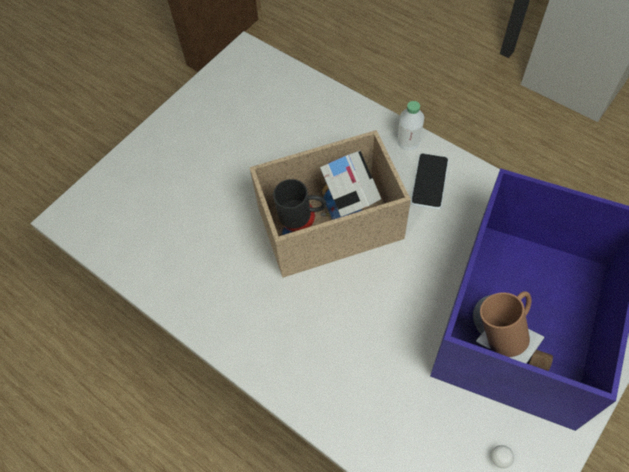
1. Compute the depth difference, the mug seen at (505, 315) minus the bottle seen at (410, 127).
-0.31 m.
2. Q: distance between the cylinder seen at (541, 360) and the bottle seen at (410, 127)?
About 0.61 m, straight-line.
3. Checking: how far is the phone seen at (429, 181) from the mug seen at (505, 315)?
It comes to 0.45 m.
